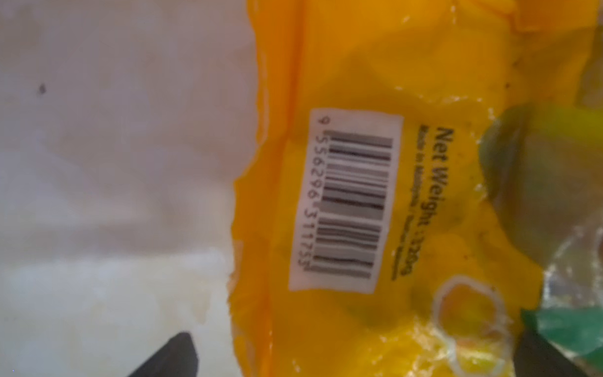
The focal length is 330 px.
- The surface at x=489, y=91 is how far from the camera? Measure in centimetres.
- 6.9 centimetres.
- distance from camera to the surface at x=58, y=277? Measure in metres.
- 0.132 metres.
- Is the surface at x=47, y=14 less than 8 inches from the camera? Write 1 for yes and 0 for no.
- 1
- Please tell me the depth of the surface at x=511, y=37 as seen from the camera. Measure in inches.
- 2.6 inches.
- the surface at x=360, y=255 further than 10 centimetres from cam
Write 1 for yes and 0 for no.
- 0
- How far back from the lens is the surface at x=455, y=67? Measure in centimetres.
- 6.8 centimetres.
